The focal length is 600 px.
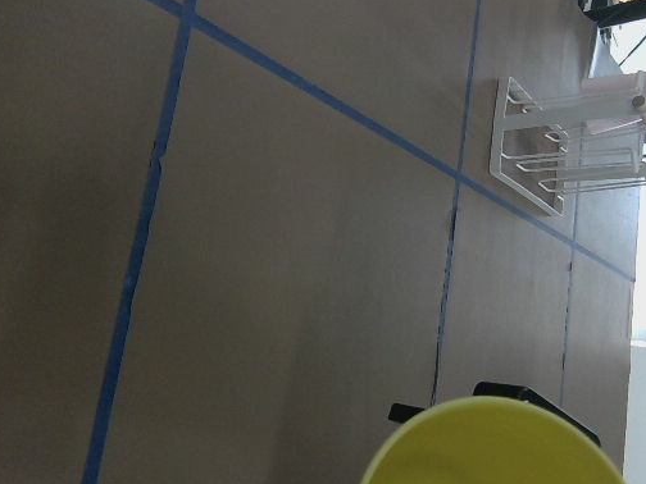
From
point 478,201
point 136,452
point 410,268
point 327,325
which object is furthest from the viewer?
point 478,201

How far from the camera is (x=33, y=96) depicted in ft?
1.066

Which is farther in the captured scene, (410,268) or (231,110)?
(410,268)

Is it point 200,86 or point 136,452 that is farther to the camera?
point 200,86

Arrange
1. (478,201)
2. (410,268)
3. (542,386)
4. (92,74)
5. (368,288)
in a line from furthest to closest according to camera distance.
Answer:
(542,386)
(478,201)
(410,268)
(368,288)
(92,74)

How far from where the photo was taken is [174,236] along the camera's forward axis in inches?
15.66

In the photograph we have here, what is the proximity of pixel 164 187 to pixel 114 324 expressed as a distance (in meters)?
0.093

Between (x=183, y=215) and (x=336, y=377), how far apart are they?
0.216 metres

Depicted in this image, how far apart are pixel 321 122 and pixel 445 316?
287mm

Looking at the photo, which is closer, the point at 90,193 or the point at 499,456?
the point at 499,456

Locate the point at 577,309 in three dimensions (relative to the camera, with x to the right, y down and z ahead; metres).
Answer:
(0.428, 0.113, 1.015)

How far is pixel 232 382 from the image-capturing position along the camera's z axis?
17.27 inches

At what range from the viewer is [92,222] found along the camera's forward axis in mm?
353

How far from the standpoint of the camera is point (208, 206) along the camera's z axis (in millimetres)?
419

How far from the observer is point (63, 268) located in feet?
1.116

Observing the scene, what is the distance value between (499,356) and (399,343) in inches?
9.44

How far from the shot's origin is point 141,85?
0.376 meters

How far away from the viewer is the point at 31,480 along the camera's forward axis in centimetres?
33.0

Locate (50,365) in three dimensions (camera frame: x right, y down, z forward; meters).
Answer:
(-0.154, 0.070, 0.337)

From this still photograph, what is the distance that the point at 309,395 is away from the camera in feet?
1.655

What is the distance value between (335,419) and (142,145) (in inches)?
11.58

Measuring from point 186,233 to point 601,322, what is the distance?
3.129 ft

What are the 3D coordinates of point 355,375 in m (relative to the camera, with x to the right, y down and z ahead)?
(0.030, 0.123, 0.552)
